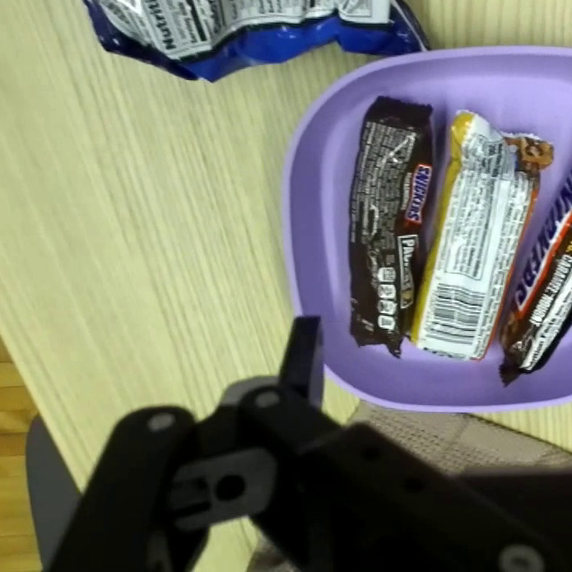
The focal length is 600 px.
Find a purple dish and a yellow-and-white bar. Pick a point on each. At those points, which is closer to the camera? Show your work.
Purple dish: pixel (433, 382), depth ≈ 33.6 cm
Yellow-and-white bar: pixel (477, 244), depth ≈ 28.5 cm
Comparison: 28.5 < 33.6
Closer: yellow-and-white bar
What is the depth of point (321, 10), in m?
0.238
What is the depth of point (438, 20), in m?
0.275
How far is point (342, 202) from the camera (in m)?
0.310
